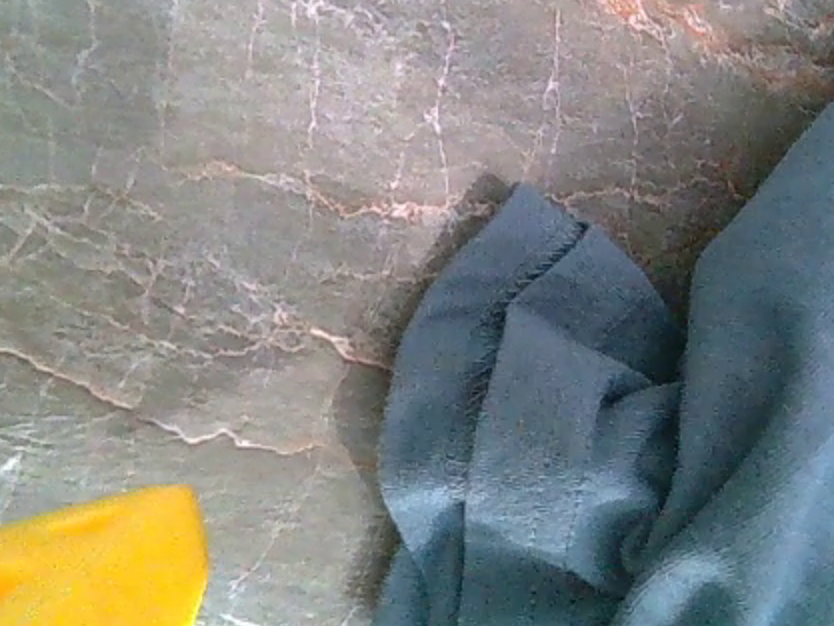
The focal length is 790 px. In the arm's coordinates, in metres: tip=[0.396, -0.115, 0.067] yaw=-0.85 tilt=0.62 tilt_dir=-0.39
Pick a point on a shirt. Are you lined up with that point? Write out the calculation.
Shirt: at (569, 455)
Where the gripper would land if lowered straight down: (366, 366)
Error right in the picture ≈ 0.026 m
Error up in the picture ≈ -0.013 m
Picture right, in the arm's axes = (cos(yaw), sin(yaw)) = (cos(-0.85), sin(-0.85)) = (0.660, -0.751)
Picture up, in the arm's axes = (-sin(yaw), cos(yaw)) = (0.751, 0.660)
Move = error right × picture right + error up × picture up = 0.026 × (0.660, -0.751) + (-0.013) × (0.751, 0.660) = (0.007, -0.028) m
New position = tip + move = (0.396, -0.115) + (0.007, -0.028) = (0.403, -0.143) m
Length of the move = √(0.007² + (-0.028)²) = 0.029 m
Lined up (within 0.02 m)? 0.029 ≥ 0.02, so no
